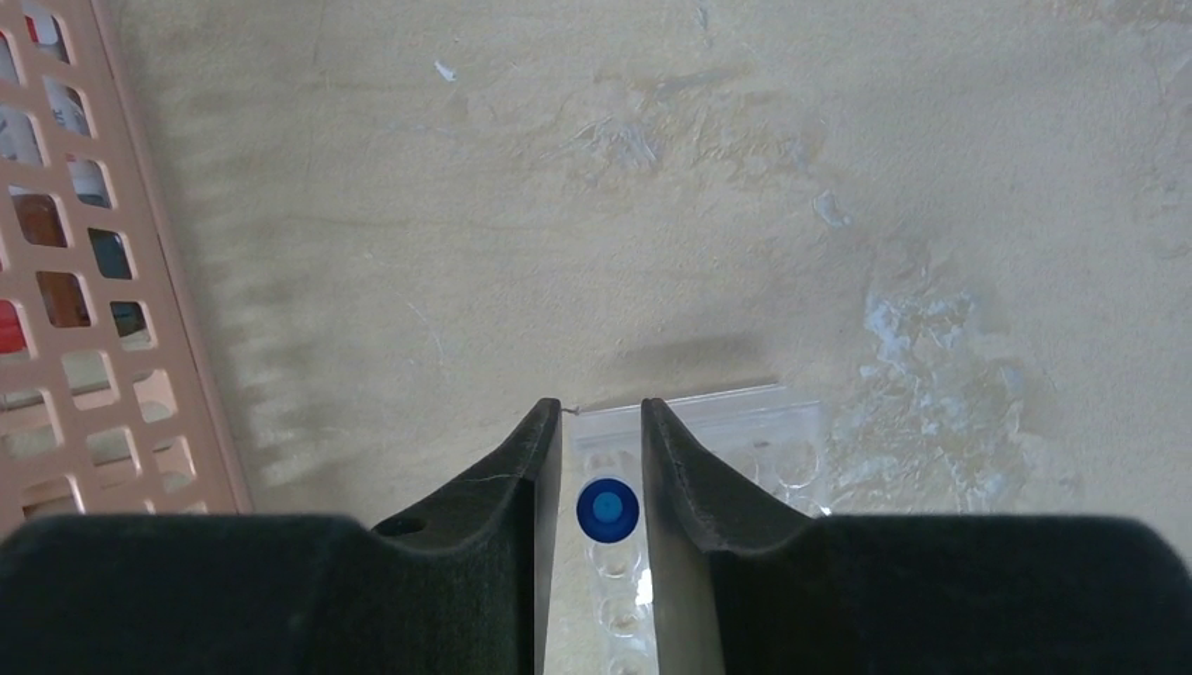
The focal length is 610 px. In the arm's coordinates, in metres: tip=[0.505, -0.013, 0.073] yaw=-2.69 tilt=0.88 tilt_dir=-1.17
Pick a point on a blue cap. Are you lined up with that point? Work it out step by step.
Blue cap: pixel (606, 506)
Spot straight below the gripper: (591, 390)
Offset right in the picture: about 0.000 m
Offset up in the picture: about -0.017 m
Picture right, in the arm's axes = (cos(yaw), sin(yaw)) = (cos(-2.69), sin(-2.69)) = (-0.900, -0.436)
Picture up, in the arm's axes = (-sin(yaw), cos(yaw)) = (0.436, -0.900)
Move = offset right * picture right + offset up * picture up = 0.000 * (-0.900, -0.436) + (-0.017) * (0.436, -0.900) = (-0.007, 0.015) m
New position = tip + move = (0.505, -0.013) + (-0.007, 0.015) = (0.498, 0.002) m
Distance to move = sqrt((-0.007)^2 + 0.015^2) = 0.017 m
Lined up (within 0.02 m)? 0.017 < 0.02, so yes
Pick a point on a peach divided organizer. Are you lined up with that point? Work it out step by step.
Peach divided organizer: pixel (113, 435)
Spot straight below the gripper: (591, 390)
Offset right in the picture: about -0.130 m
Offset up in the picture: about -0.009 m
Picture right, in the arm's axes = (cos(yaw), sin(yaw)) = (cos(-2.69), sin(-2.69)) = (-0.900, -0.436)
Picture up, in the arm's axes = (-sin(yaw), cos(yaw)) = (0.436, -0.900)
Move = offset right * picture right + offset up * picture up = -0.130 * (-0.900, -0.436) + (-0.009) * (0.436, -0.900) = (0.113, 0.065) m
New position = tip + move = (0.505, -0.013) + (0.113, 0.065) = (0.618, 0.052) m
Distance to move = sqrt(0.113^2 + 0.065^2) = 0.130 m
Lined up (within 0.02 m)? 0.130 >= 0.02, so no
